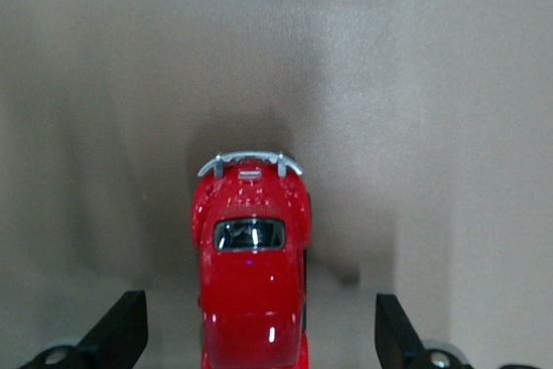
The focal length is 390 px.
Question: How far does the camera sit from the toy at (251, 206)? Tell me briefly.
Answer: Somewhere near 5.2 inches.

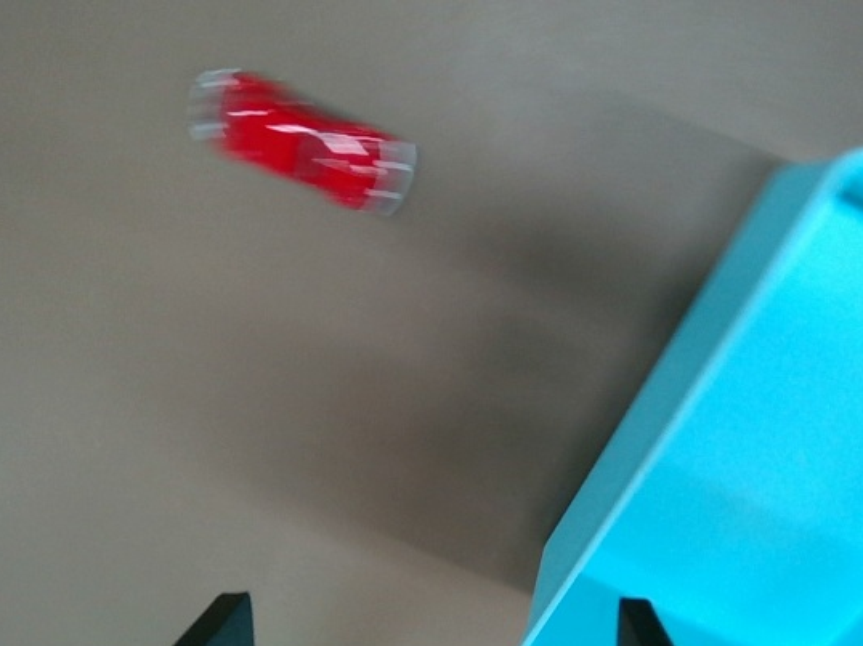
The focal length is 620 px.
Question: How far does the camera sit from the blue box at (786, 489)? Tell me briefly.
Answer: Somewhere near 16.0 inches.

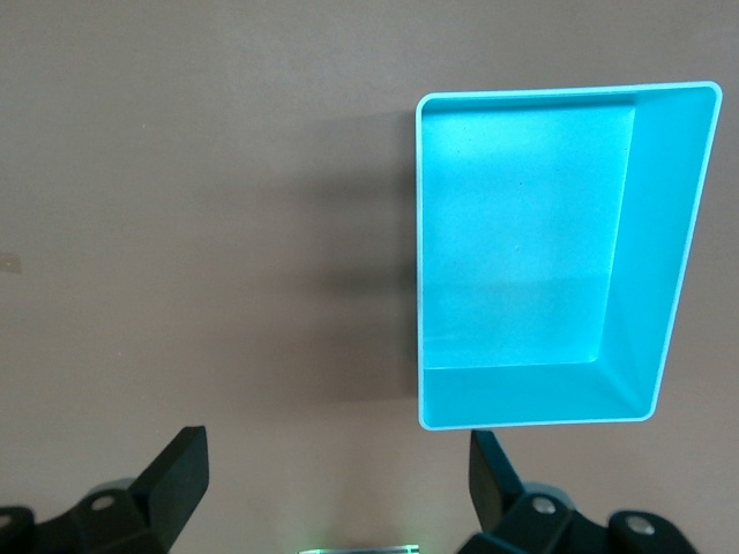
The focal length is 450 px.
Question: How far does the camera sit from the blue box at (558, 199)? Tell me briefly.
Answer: Somewhere near 18.7 inches.

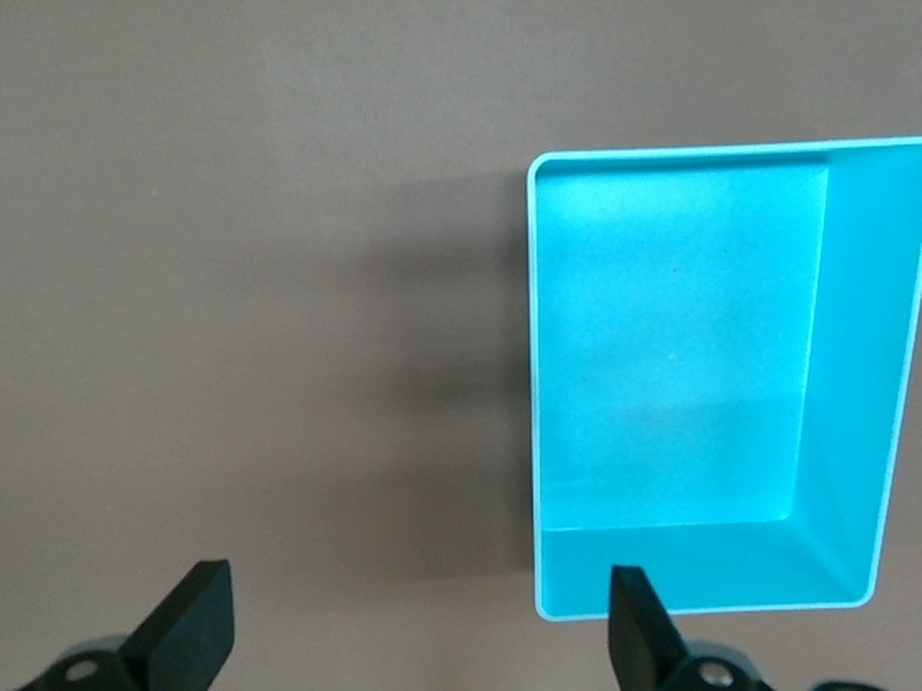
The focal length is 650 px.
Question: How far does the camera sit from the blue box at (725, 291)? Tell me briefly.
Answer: Somewhere near 19.3 inches.

